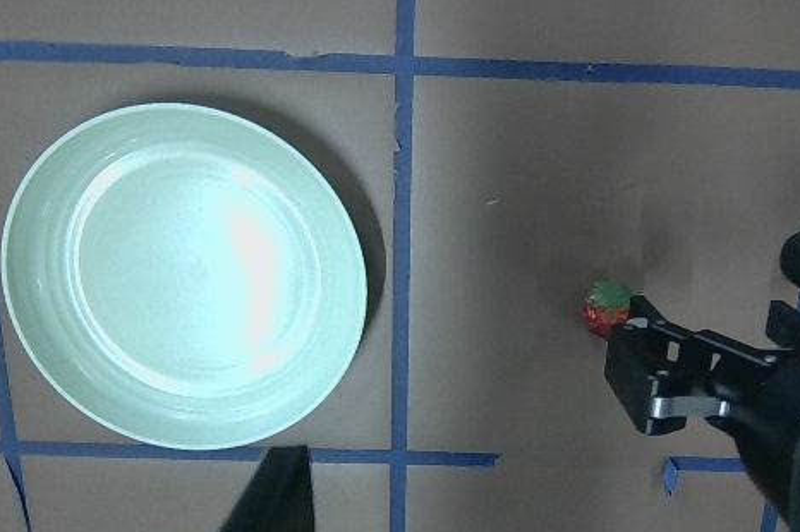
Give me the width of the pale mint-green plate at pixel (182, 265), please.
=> about 19.7 cm
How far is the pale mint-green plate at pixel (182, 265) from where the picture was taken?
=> about 45.3 cm
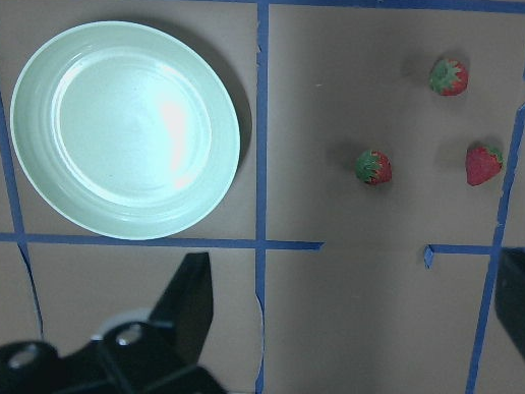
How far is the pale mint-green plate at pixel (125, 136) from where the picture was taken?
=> about 43.2 cm
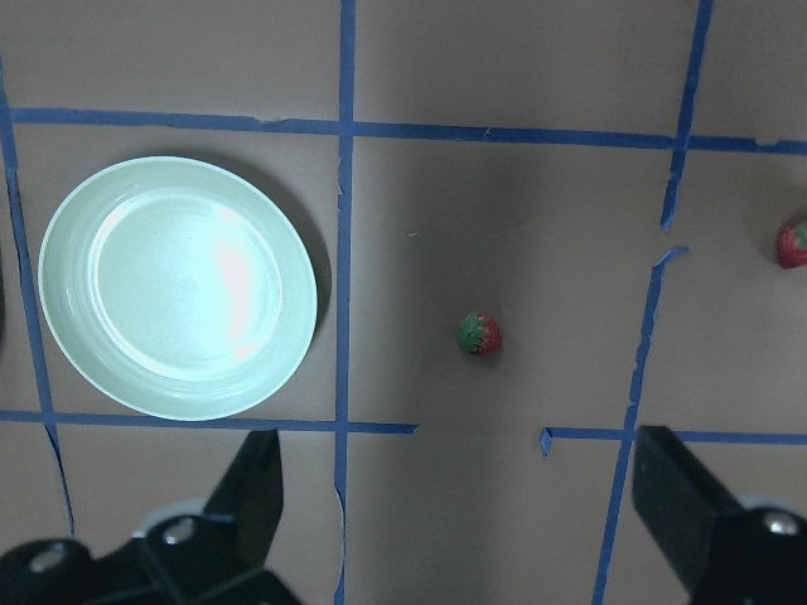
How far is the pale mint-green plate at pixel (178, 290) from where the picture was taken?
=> about 44.1 cm
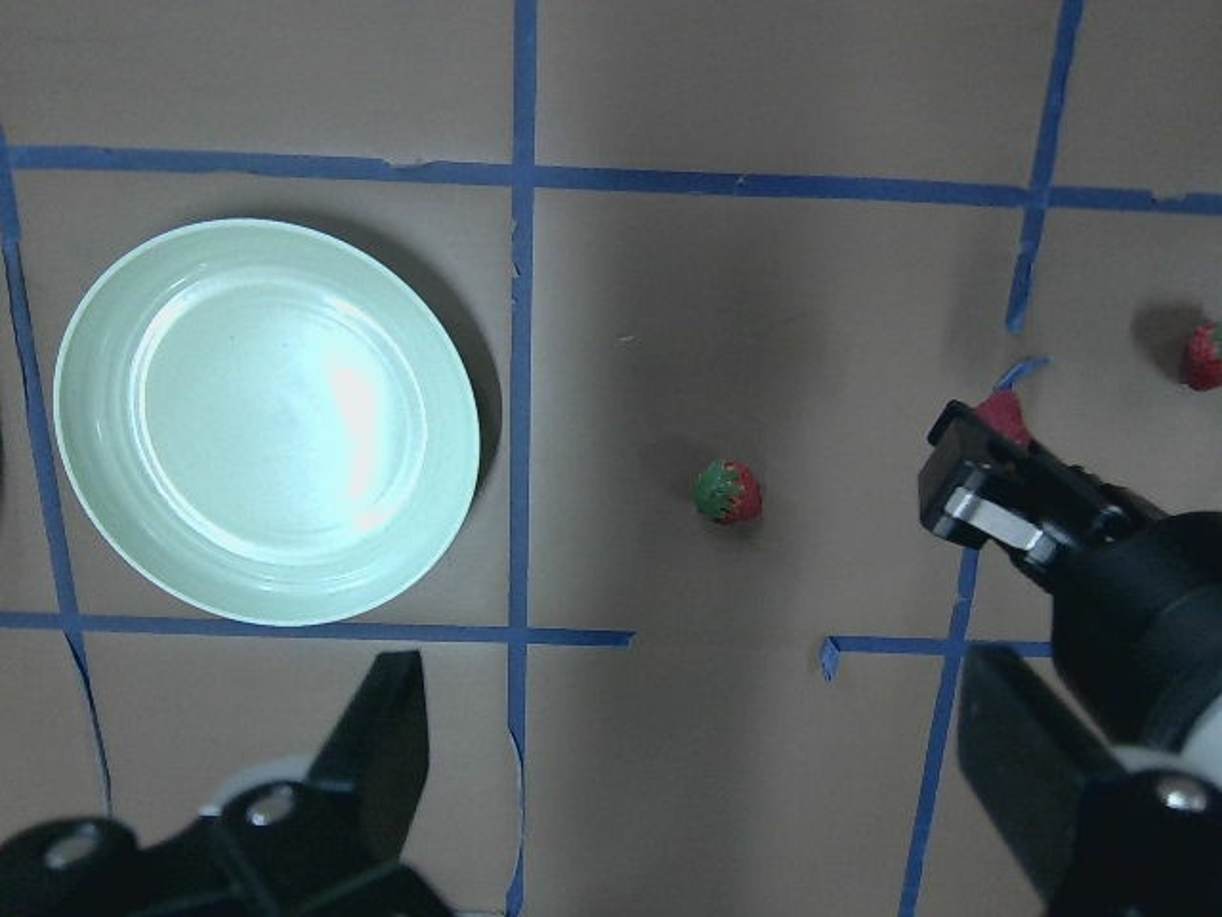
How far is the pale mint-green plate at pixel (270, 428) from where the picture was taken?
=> about 43.6 cm
